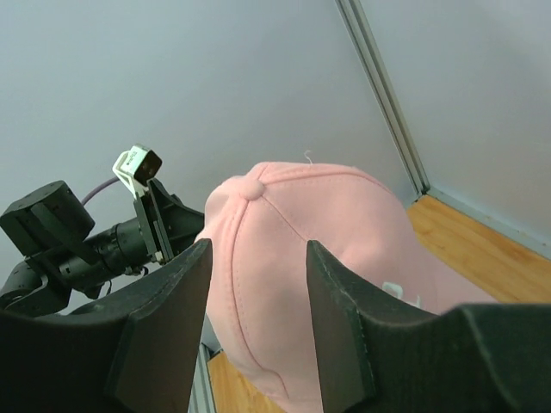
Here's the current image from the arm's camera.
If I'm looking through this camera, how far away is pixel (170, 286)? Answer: Estimated at 3.6 inches.
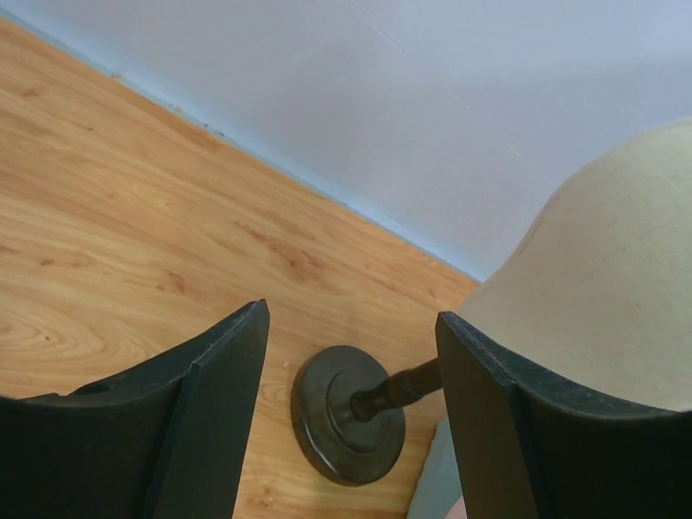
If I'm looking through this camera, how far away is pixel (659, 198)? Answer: Estimated at 8.7 inches.
